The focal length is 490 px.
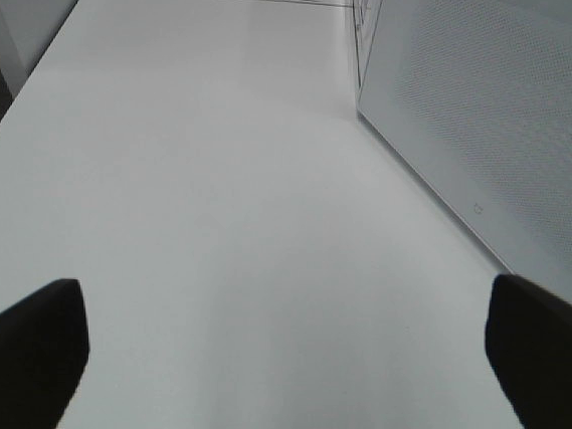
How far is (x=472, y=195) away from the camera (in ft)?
1.409

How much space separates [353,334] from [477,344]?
0.093m

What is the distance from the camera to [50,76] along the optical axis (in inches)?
22.37

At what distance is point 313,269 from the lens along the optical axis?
415mm

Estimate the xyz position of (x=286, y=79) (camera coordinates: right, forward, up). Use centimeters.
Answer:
(0.0, 58.9, 16.2)

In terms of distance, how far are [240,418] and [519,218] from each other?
254 mm

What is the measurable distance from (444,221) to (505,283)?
355mm

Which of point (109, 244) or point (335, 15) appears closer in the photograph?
point (109, 244)

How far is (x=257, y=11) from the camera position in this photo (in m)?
0.693

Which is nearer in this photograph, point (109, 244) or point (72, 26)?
point (109, 244)

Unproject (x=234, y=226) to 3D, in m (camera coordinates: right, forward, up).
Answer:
(-0.045, 0.439, -0.011)

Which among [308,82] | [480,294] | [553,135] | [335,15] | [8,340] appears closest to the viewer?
[8,340]

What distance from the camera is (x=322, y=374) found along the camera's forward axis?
35.9cm

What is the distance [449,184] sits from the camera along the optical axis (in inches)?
18.02

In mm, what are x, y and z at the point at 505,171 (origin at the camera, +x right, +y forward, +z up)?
(169, 383, 34)

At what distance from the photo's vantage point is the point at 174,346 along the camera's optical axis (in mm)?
366

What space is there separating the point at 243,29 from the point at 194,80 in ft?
0.440

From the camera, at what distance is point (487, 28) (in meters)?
0.356

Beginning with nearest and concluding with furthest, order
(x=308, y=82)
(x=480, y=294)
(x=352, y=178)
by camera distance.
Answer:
(x=480, y=294), (x=352, y=178), (x=308, y=82)

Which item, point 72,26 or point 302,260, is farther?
point 72,26

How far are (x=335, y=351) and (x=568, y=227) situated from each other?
0.185m

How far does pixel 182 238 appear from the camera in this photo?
42.7 cm

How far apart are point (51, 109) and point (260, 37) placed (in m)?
0.276
